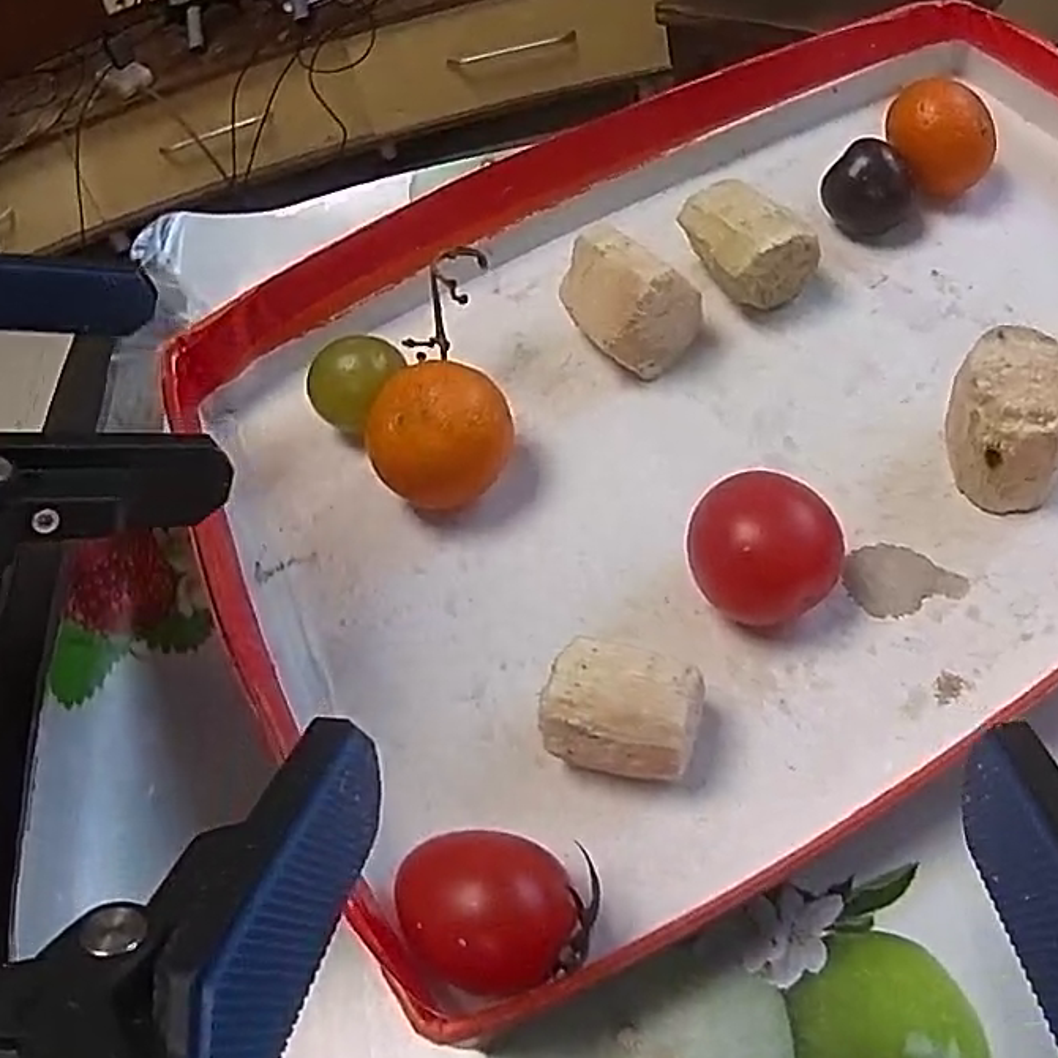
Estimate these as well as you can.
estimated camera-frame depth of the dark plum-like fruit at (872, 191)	27 cm.
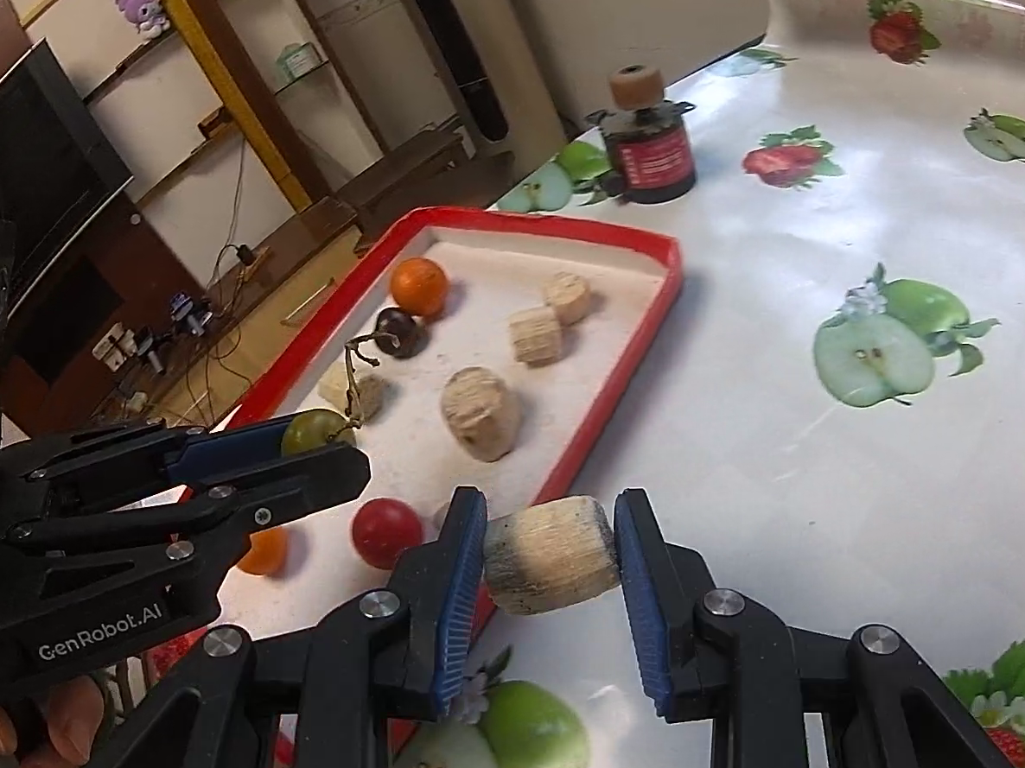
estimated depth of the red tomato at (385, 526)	21 cm.
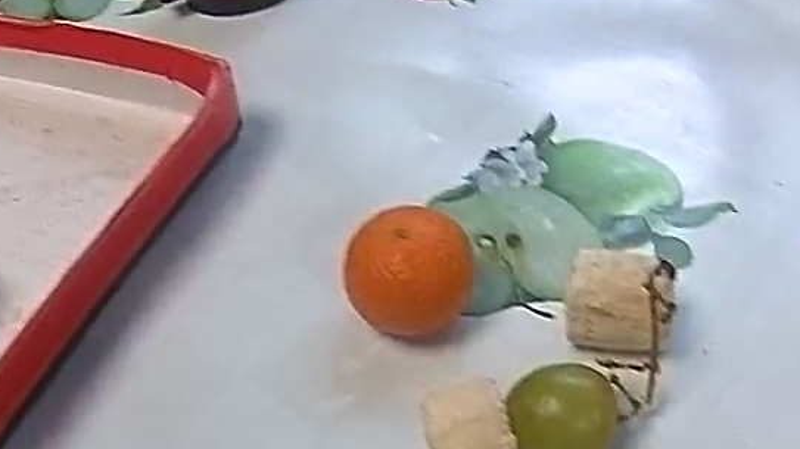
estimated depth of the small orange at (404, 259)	24 cm.
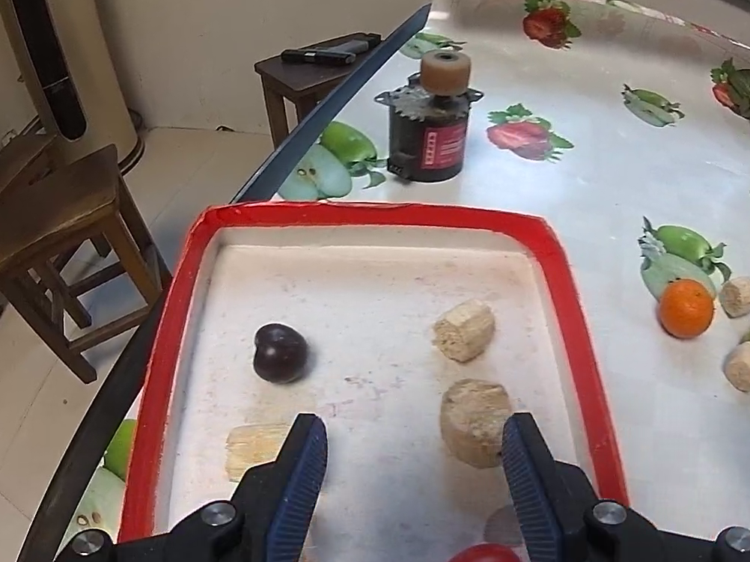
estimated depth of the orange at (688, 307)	24 cm.
